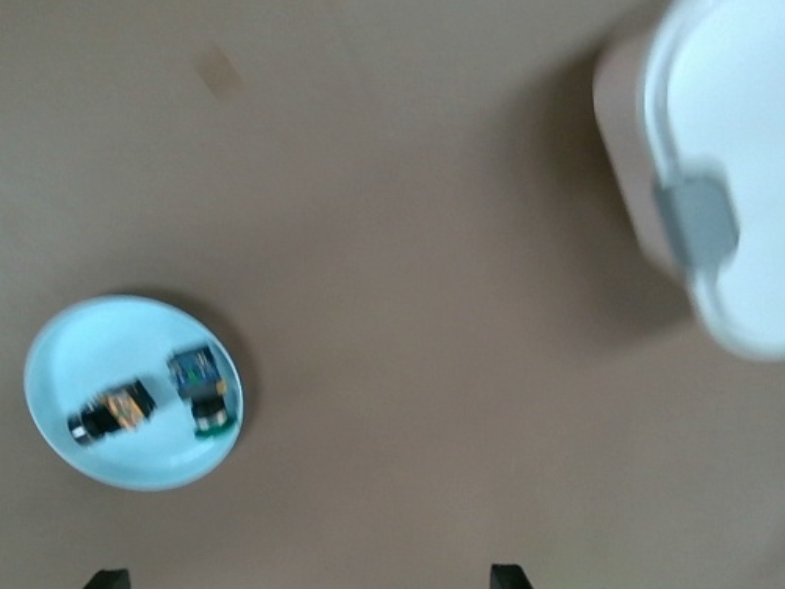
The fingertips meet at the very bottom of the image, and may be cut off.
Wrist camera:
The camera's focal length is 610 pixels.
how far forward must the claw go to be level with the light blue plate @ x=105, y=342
about 0.359 metres

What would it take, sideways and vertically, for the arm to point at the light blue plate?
0.202 metres to the left, 0.036 metres up

